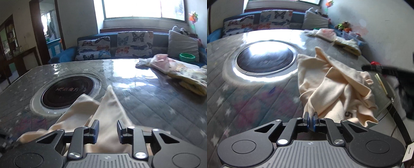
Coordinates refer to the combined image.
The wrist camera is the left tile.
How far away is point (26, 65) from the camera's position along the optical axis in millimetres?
2800

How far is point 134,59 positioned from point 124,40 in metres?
1.299

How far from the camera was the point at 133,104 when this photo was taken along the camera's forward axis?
319mm

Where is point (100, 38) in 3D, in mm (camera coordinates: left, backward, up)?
(54, -1882, 818)

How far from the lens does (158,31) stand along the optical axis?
2019 millimetres

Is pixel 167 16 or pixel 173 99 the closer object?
pixel 173 99

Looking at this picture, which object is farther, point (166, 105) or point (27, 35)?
point (27, 35)

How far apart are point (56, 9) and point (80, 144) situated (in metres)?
2.678

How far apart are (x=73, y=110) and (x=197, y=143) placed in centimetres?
32.1

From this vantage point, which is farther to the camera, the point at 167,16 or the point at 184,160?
the point at 167,16

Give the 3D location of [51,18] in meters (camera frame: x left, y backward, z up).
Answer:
(2.047, -3.588, 2.654)

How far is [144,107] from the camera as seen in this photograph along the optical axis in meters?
0.299

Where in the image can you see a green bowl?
(187, 57)

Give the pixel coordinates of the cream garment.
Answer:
[107,108]

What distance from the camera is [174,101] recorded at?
296 millimetres

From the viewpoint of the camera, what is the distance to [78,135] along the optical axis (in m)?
0.077

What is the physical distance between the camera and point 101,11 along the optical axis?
2.216 metres

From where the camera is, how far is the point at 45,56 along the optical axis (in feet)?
8.873

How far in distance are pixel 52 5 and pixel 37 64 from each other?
271.3 centimetres
